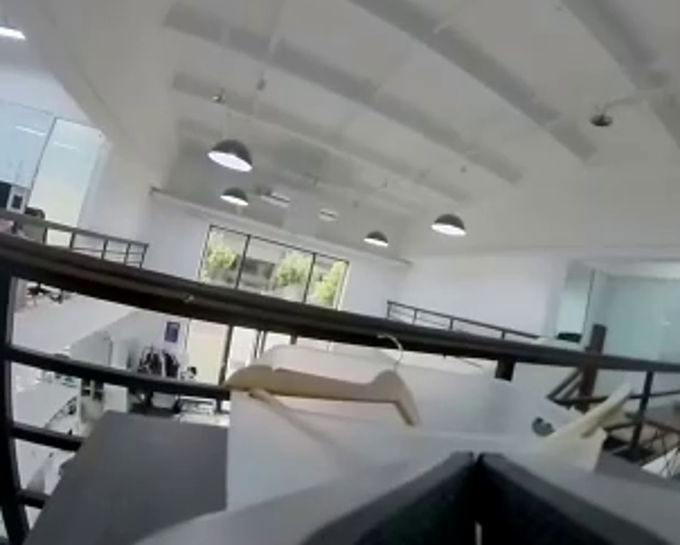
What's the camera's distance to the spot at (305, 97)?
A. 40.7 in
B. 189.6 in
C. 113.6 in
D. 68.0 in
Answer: B. 189.6 in
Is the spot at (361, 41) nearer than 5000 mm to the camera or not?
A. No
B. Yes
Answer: B. Yes
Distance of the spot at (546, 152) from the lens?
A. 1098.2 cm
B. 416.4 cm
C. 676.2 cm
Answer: B. 416.4 cm
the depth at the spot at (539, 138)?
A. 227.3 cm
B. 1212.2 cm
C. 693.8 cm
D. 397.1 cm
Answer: D. 397.1 cm
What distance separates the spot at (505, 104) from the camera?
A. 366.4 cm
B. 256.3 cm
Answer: A. 366.4 cm
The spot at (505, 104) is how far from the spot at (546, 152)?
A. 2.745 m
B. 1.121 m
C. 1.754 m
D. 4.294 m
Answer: B. 1.121 m
